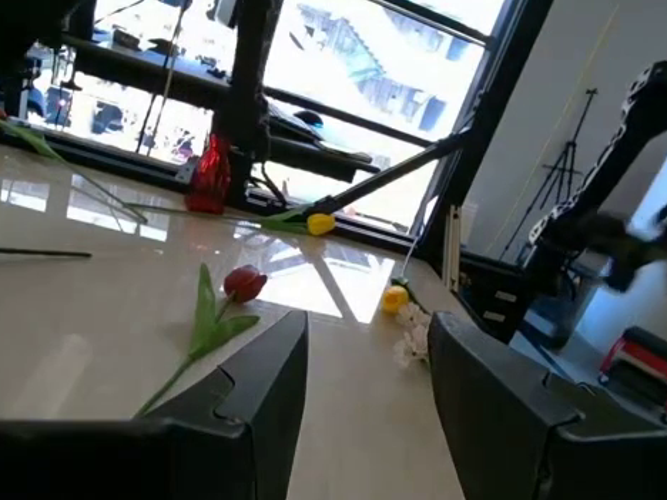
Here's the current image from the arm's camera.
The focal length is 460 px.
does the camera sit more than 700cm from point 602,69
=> No.
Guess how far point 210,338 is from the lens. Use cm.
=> Approximately 39cm.
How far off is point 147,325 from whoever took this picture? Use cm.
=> Approximately 38cm.
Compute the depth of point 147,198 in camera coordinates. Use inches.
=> Approximately 26in.
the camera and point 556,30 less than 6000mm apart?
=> Yes.
